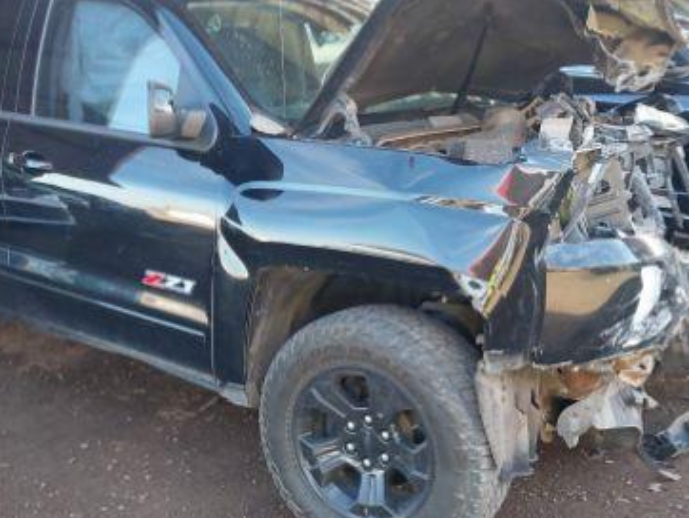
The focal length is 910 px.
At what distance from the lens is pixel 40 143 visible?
136 inches

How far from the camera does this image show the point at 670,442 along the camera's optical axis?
12.0 ft

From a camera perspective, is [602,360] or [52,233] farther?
[52,233]

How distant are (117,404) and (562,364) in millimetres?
2252

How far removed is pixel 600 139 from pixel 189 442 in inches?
79.8

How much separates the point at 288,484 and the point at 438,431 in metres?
0.62

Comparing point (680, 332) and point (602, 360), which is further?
point (680, 332)

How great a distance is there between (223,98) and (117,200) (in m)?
0.56

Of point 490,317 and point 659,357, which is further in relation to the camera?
point 659,357

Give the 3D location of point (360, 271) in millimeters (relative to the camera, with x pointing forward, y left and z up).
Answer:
(2746, -46, -38)

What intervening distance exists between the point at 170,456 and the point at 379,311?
1315 millimetres

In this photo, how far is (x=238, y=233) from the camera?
294 cm

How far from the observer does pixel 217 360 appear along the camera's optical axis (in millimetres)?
3134

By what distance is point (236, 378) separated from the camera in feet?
10.3

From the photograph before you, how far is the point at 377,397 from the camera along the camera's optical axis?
284 cm

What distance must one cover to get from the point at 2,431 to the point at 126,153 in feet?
4.95

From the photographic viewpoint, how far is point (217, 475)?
11.6ft

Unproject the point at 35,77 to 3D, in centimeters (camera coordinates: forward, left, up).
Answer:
(354, 123, 72)

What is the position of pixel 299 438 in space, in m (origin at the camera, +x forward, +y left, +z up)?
(3.00, 0.15, -0.60)

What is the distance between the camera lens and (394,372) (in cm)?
274

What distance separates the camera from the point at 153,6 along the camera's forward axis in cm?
324
